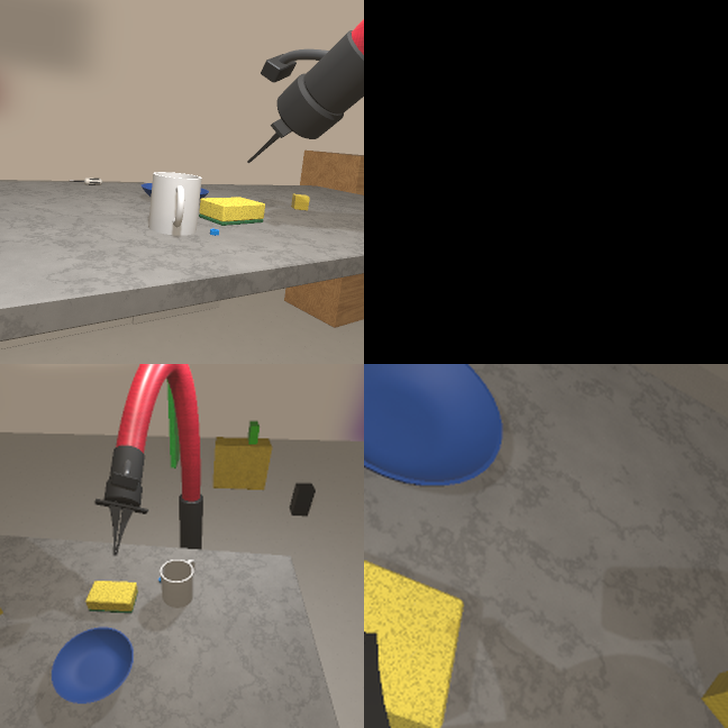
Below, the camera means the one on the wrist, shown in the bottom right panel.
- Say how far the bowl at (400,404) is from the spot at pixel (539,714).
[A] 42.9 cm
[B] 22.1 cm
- [B] 22.1 cm
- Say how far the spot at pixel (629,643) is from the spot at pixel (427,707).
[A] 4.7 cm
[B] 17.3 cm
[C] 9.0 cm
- [B] 17.3 cm
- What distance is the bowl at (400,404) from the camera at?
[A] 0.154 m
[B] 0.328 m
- [B] 0.328 m
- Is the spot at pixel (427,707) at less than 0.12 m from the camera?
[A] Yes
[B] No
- [B] No
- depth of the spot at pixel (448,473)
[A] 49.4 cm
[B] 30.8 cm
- [B] 30.8 cm
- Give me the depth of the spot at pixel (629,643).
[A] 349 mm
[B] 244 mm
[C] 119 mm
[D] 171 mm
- [A] 349 mm
